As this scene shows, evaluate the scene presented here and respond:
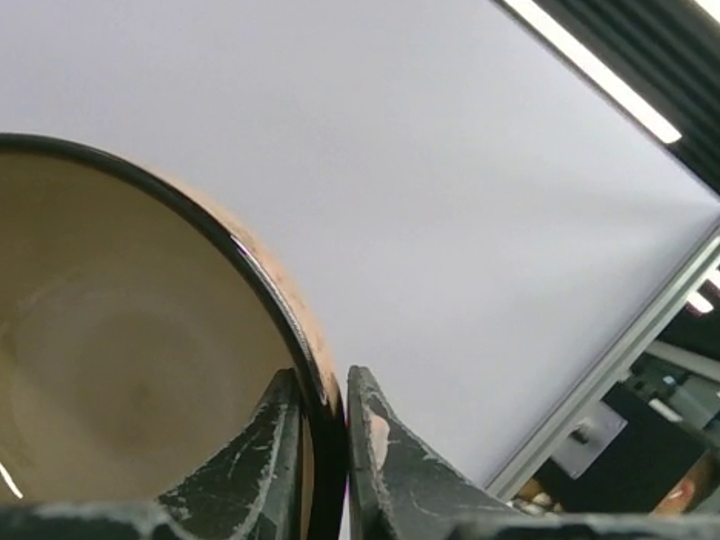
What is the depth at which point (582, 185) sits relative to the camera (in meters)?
0.88

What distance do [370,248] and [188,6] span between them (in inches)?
15.35

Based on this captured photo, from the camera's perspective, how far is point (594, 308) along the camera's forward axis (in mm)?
892

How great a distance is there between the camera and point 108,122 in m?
0.86

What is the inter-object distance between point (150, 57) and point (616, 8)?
99.04 inches

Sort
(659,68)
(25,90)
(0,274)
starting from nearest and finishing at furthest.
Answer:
(0,274) < (25,90) < (659,68)

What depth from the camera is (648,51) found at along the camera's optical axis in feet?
9.54

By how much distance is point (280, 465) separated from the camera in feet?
0.29

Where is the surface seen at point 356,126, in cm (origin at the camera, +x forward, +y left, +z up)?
(87.0, 0.6, 18.5)

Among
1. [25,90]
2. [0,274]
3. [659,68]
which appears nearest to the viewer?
[0,274]

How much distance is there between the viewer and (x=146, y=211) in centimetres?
15.5

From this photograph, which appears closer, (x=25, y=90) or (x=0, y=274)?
(x=0, y=274)

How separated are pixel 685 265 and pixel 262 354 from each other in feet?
2.72

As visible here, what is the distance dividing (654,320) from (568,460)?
1.010 feet

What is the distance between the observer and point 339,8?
862mm

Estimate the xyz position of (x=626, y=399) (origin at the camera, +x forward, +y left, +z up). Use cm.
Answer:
(103.9, -41.3, -20.1)

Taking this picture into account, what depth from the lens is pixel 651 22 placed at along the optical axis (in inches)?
108.54

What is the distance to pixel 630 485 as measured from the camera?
1.00m

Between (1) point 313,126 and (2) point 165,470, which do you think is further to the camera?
(1) point 313,126

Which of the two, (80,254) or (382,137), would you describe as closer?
(80,254)

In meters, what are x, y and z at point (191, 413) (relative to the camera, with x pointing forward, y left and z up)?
(0.182, 0.047, -0.040)

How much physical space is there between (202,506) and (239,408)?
105mm

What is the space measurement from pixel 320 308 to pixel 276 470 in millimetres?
798
